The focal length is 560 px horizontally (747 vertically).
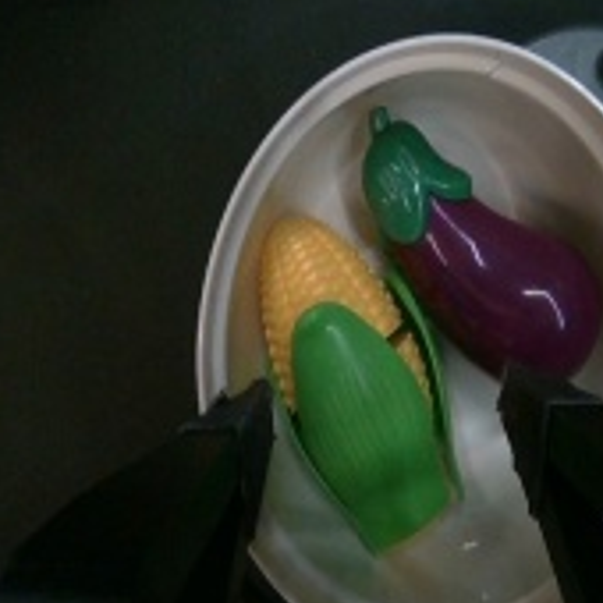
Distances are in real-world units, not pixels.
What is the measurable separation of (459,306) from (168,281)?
0.094m

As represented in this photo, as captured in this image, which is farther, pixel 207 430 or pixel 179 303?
pixel 179 303

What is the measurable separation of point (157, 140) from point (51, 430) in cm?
8.2

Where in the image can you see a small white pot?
(296, 150)

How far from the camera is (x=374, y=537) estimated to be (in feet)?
0.494

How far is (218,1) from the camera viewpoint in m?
0.179

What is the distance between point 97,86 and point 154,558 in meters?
0.139

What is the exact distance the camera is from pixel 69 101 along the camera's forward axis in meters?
0.186

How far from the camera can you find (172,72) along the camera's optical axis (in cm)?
18.2

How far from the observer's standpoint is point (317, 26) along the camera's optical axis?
0.177m

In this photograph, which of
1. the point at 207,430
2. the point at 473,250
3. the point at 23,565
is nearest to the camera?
the point at 23,565

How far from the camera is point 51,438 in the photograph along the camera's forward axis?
19.5 centimetres

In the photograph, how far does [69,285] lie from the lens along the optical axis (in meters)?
0.191

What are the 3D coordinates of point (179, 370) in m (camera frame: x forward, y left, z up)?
(0.189, 0.040, -0.017)

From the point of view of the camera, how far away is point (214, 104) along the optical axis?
0.182m

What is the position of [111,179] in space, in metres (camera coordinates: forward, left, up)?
(0.187, 0.060, 0.029)

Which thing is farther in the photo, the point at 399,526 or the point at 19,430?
the point at 19,430

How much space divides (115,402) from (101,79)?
78mm
